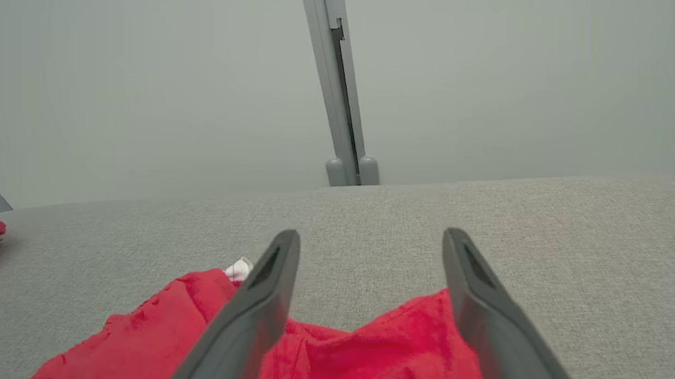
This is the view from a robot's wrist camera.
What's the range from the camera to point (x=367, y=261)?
294 mm.

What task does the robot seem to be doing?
Picking up or folding cloth

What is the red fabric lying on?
The red fabric is lying on a grey, textured surface.

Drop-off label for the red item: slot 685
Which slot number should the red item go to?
Slot 685

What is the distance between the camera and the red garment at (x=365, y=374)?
172 mm.

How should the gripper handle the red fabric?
Pinch a raised fold gently and lift slowly so it doesn't slip or snag.

